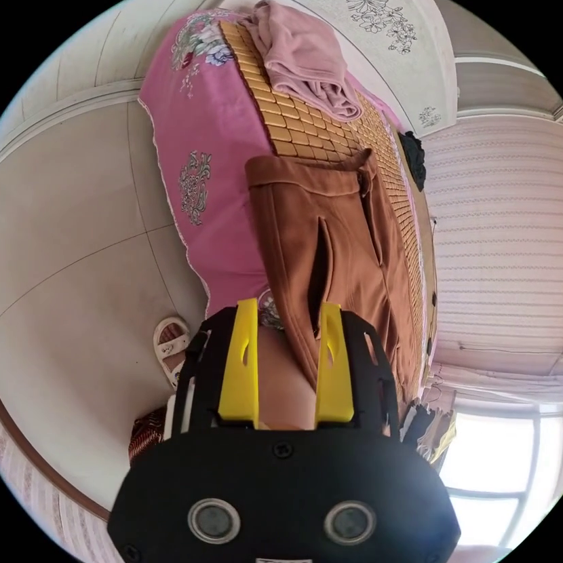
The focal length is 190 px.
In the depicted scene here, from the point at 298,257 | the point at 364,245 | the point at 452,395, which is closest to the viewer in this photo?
the point at 298,257

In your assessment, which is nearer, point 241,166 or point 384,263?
point 241,166

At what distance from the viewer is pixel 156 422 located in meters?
0.460

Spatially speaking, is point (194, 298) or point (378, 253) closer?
point (378, 253)

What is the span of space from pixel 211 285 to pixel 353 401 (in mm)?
402

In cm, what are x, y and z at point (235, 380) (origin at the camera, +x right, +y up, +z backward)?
(-1.9, -3.9, -6.8)

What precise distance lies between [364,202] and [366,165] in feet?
0.271

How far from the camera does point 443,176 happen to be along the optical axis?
1293mm

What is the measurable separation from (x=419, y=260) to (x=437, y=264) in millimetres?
1264

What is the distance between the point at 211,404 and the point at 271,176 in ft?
0.668

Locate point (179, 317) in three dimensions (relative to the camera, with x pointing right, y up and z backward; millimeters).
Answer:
(-363, -121, -614)

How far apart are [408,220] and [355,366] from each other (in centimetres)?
89.6

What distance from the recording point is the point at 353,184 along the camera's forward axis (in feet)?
0.929

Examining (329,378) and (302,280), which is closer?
(329,378)

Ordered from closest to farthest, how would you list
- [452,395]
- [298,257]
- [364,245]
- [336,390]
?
[336,390] < [298,257] < [364,245] < [452,395]

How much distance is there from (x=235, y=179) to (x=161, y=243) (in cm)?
50.8

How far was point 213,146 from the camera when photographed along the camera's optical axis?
0.765 feet

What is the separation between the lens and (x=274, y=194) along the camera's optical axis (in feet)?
0.620

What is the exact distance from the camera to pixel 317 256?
0.214m

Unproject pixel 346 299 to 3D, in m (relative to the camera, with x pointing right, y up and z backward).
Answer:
(0.093, -0.025, -0.262)

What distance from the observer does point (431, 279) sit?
1301 millimetres

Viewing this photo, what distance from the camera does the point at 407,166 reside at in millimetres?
984

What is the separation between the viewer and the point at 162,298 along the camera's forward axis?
584mm
